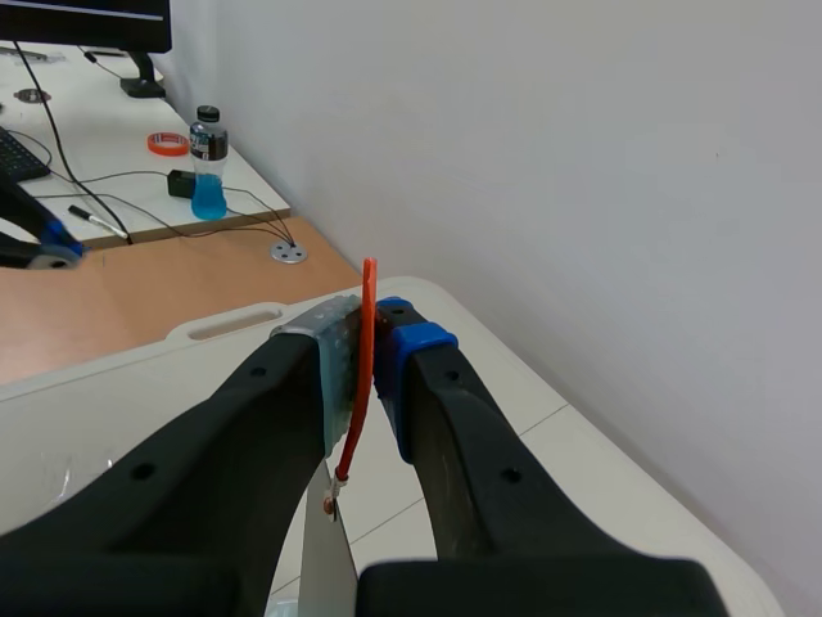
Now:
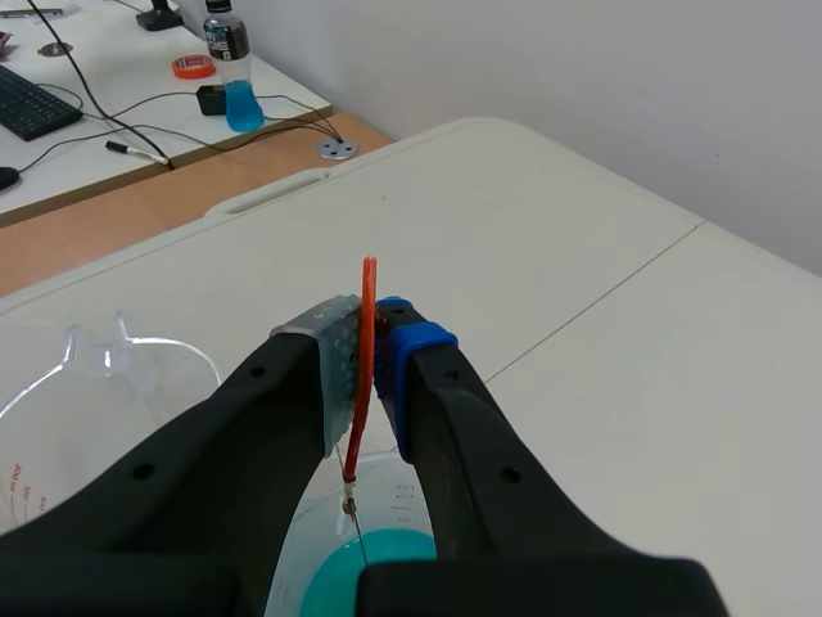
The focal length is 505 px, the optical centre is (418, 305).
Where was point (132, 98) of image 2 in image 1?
[105, 168]
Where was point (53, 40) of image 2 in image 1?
[32, 85]
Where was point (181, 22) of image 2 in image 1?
[163, 94]
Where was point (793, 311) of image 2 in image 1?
[615, 489]
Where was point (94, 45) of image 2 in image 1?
[73, 100]
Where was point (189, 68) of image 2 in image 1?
[163, 145]
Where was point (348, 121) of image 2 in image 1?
[303, 226]
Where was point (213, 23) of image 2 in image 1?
[200, 128]
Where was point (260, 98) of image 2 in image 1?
[226, 190]
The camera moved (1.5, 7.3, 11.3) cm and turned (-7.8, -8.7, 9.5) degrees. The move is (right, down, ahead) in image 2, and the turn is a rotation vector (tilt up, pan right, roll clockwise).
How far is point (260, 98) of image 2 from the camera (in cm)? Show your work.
Same point in image 1: (226, 190)
Lens distortion: small
With the camera's turn undone = (226, 190) rotated by (7.8, 8.7, -9.5) degrees = (283, 150)
Disparity in y = 150 - 98 = 52 px
Pixels from centre = 150 - 305 = -155 px
Depth = (focal length × move down - pixels from centre × move ahead) / disparity = (505 × 7.3 - (-155) × 11.3) / 52 = (3686.5 - (-1751.5)) / 52 = 5438 / 52 = 104.6 cm
